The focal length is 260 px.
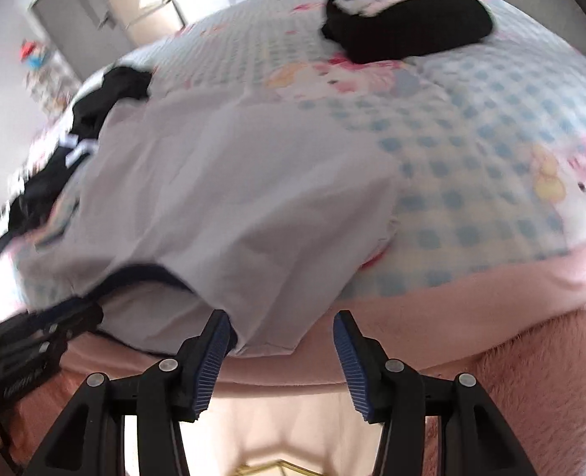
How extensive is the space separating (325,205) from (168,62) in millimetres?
823

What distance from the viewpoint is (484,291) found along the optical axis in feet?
0.41

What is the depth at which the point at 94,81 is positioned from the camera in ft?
2.85

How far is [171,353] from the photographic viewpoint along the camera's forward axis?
0.539 ft

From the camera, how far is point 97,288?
0.18m

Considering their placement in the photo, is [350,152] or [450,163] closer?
[350,152]

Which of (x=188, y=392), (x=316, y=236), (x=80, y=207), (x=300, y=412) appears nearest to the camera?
(x=188, y=392)

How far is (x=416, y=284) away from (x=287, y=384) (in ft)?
0.37

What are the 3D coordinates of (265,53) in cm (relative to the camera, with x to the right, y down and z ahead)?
(-4.6, -34.8, 39.2)

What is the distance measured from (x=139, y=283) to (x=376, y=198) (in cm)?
19.2

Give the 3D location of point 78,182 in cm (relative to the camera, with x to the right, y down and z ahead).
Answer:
(-35.7, -9.9, 31.3)

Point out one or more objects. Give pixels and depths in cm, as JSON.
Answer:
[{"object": "bed", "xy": [490, 153], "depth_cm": 16.8}]

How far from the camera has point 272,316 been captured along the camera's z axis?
0.14 m

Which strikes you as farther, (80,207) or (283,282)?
(80,207)

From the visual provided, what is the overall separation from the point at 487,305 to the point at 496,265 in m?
0.03

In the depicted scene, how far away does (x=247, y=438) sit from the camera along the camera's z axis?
1.638 ft

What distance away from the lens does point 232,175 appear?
0.15 metres

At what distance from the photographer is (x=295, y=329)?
14.0 centimetres
